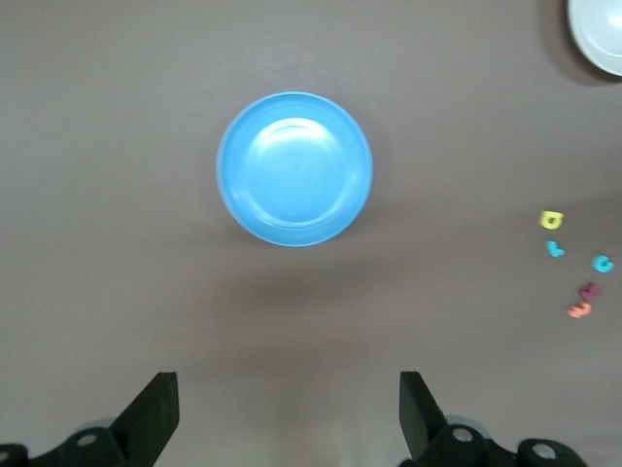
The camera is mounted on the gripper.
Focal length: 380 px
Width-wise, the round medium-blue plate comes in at 20.1 centimeters.
